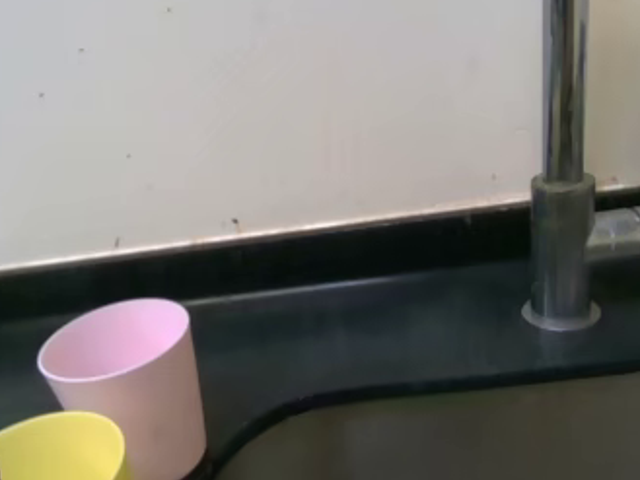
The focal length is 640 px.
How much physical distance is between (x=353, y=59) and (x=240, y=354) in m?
0.22

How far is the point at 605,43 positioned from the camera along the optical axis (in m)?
0.44

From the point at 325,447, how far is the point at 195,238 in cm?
20.6

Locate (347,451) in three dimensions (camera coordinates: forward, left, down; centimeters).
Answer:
(38.4, -1.7, 13.0)

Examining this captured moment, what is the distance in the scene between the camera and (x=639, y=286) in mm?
430

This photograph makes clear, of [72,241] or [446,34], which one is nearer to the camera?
[446,34]

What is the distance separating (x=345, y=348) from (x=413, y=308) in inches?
2.49

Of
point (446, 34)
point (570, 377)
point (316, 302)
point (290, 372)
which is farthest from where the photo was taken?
point (316, 302)

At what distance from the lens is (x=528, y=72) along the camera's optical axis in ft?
1.47

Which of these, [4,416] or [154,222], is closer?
[4,416]

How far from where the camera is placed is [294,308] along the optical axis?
47.4cm

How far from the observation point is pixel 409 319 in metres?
0.43

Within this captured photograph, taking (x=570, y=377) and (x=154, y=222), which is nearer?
(x=570, y=377)

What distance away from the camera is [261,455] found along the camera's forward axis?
14.11 inches

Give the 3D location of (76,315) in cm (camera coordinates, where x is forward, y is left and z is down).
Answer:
(51.6, 20.0, 6.3)

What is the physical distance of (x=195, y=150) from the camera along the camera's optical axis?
478 mm

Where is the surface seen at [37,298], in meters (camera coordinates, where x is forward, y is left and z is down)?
(0.515, 0.231, 0.048)

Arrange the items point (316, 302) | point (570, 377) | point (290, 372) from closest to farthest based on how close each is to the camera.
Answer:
point (570, 377)
point (290, 372)
point (316, 302)

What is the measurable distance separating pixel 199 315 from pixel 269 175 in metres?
0.12

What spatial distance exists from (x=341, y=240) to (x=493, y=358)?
0.500 feet

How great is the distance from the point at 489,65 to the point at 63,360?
0.33 meters

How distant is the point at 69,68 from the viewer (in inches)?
18.05

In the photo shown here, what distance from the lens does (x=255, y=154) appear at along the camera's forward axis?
477 mm
